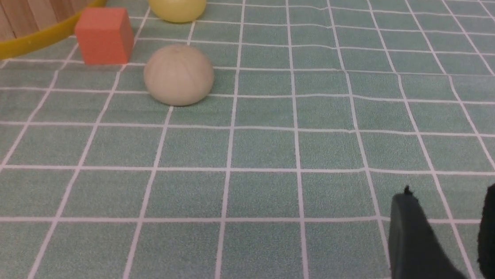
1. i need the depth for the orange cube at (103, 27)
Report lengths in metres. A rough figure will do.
Roughly 0.33 m from the viewpoint.
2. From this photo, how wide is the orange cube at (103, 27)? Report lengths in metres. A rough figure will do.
0.05 m wide.
